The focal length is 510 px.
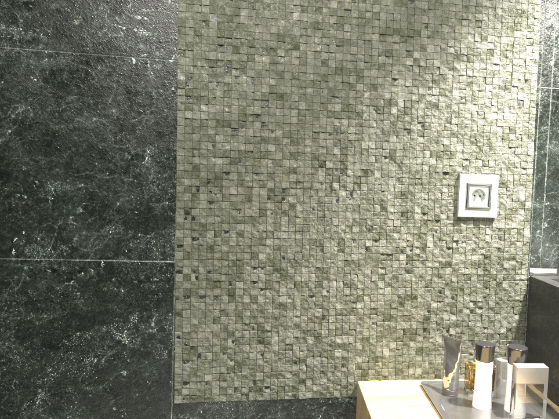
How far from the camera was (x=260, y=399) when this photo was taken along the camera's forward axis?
149 cm

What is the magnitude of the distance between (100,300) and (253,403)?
513 mm

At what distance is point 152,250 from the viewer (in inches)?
57.8

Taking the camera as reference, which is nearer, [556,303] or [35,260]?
[556,303]

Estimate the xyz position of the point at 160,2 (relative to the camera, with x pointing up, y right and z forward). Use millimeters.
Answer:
(556, -314, 1425)

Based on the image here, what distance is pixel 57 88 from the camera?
1.44 meters

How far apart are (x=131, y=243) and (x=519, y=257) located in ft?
3.71

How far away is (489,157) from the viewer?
4.73ft

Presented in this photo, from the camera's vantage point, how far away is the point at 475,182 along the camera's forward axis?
1436 millimetres

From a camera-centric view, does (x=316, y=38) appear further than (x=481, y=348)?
Yes

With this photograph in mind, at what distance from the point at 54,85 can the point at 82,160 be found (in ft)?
0.68

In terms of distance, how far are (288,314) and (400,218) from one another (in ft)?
1.41

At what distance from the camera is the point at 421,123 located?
1440 mm

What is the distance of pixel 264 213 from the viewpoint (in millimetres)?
1457

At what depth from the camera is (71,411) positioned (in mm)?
1498

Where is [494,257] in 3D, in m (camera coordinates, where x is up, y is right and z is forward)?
(-0.15, 0.65, 1.46)

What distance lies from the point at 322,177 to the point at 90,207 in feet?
2.06

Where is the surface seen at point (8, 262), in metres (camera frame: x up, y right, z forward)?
(-0.14, -0.70, 1.47)

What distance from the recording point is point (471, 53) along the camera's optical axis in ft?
4.67

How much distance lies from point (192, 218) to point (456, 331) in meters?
0.84
